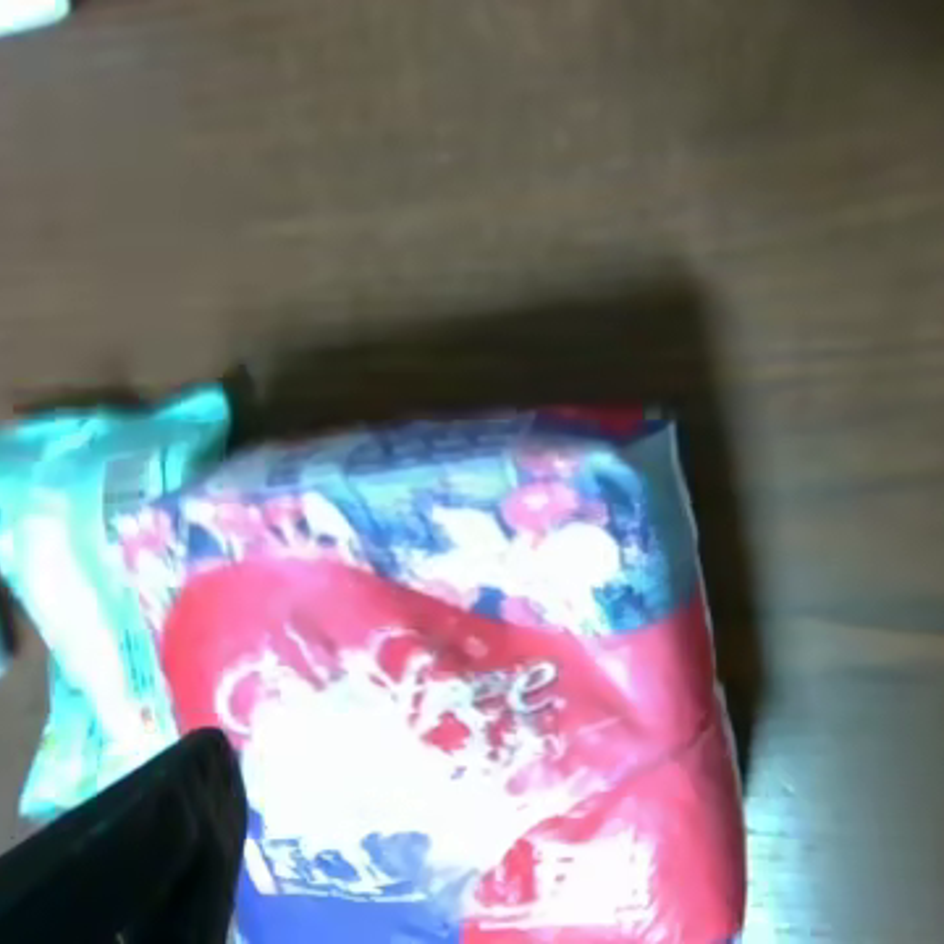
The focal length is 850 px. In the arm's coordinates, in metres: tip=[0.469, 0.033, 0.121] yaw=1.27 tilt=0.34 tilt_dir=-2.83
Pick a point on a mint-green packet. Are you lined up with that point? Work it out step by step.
Mint-green packet: at (56, 470)
Spot straight below the gripper: (671, 585)
Error right in the image ≈ -0.170 m
Error up in the image ≈ 0.012 m
Image right, in the arm's axes = (cos(yaw), sin(yaw)) = (cos(1.27), sin(1.27)) = (0.296, 0.955)
Image up, in the arm's axes = (-sin(yaw), cos(yaw)) = (-0.955, 0.296)
Move = error right * image right + error up * image up = -0.170 * (0.296, 0.955) + 0.012 * (-0.955, 0.296) = (-0.062, -0.159) m
Target = tip + move = (0.469, 0.033) + (-0.062, -0.159) = (0.407, -0.126) m
Length of the move = sqrt((-0.062)^2 + (-0.159)^2) = 0.171 m
Lined up (within 0.02 m)? 0.171 >= 0.02, so no
